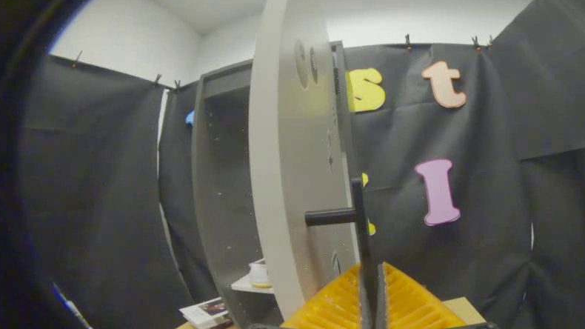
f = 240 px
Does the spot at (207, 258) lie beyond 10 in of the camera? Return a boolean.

true

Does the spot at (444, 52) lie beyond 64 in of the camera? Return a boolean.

false

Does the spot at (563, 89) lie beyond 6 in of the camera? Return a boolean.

true

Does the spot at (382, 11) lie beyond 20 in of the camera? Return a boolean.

true

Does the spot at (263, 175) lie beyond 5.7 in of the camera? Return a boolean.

false

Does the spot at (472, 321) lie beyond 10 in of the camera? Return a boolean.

true

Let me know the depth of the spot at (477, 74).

Roughly 31.5 in from the viewpoint.

